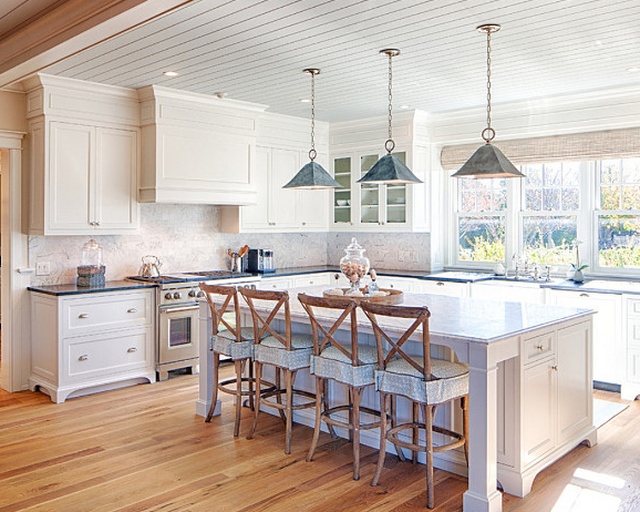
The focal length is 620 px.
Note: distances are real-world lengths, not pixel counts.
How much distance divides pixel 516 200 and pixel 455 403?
11.5 feet

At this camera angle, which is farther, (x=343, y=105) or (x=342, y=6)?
(x=343, y=105)

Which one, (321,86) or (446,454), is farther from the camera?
(321,86)

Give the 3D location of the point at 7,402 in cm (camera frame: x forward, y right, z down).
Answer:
(477, -245, 115)

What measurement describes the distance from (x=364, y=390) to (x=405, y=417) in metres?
0.33

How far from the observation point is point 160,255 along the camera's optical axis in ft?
19.7

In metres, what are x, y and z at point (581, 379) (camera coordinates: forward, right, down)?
(3.69, 1.56, 0.74)

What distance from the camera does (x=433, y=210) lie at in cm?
673

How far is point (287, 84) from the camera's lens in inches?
204

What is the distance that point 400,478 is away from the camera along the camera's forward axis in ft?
11.0

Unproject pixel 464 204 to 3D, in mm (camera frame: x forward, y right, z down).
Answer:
(6830, 1588, -565)

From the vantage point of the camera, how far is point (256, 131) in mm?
6188

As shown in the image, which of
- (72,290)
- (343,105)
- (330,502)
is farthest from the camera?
(343,105)

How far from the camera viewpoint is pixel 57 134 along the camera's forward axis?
4.96 metres

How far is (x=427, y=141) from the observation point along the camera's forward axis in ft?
21.7

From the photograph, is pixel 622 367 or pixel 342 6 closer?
pixel 342 6

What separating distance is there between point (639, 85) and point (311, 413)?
3.79 meters

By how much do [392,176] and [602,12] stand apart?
147 cm

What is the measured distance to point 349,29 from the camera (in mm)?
3746

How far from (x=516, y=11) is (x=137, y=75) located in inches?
114

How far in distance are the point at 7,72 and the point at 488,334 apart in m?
3.45

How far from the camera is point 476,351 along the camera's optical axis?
9.52ft

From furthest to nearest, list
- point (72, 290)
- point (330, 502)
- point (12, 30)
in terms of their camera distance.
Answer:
1. point (72, 290)
2. point (12, 30)
3. point (330, 502)
